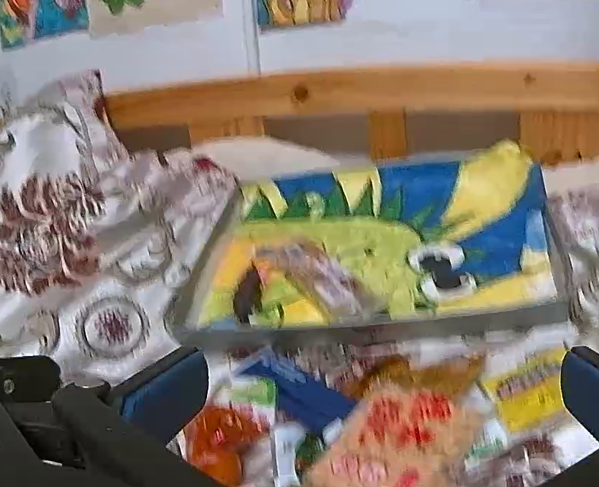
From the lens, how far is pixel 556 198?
0.511 meters

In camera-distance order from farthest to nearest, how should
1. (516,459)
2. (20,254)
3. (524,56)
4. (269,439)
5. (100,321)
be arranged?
1. (524,56)
2. (20,254)
3. (100,321)
4. (269,439)
5. (516,459)

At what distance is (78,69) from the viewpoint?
33.66 inches

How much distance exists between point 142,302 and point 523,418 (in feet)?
1.218

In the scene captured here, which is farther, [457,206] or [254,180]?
[254,180]

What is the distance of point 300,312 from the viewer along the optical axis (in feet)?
1.675

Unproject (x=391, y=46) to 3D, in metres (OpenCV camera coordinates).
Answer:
(0.116, -0.258, 0.679)

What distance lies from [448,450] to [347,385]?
135 millimetres

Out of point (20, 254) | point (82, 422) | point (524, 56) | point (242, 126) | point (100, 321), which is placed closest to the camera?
point (82, 422)

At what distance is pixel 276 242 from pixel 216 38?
34.3cm

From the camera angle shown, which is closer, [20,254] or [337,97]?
[20,254]

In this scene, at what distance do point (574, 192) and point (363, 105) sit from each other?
279mm

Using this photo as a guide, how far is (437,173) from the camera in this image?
612mm

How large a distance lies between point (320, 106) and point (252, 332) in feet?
1.082

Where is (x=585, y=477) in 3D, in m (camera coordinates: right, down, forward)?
(0.035, 0.031, 0.059)

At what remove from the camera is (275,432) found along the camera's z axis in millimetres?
385

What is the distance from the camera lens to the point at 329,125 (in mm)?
686

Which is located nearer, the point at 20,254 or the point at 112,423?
the point at 112,423

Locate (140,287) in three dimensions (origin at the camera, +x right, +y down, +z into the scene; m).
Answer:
(-0.164, 0.045, 0.545)

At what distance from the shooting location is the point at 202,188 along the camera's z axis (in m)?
0.668

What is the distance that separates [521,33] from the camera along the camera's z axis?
2.016 feet

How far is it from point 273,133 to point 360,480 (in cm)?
51.9

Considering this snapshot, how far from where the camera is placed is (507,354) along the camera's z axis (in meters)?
0.392
